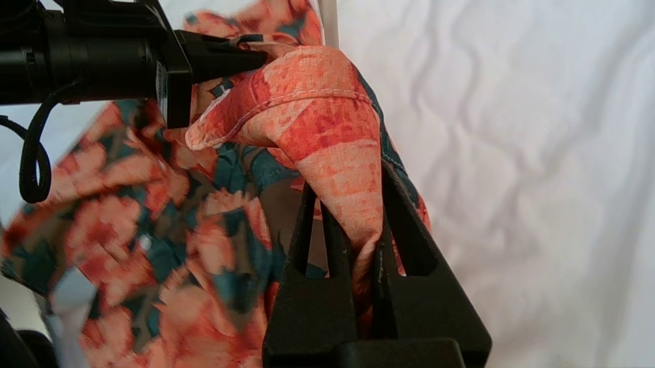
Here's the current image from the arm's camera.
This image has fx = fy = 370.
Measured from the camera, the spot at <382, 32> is 36.4 centimeters away.
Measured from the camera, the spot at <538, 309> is 24.0 centimeters away.
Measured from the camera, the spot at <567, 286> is 23.9 centimeters away.
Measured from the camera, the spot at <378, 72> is 35.0 centimeters away.
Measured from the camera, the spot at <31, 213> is 40.7 centimeters away.
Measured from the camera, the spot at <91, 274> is 35.4 centimeters away.
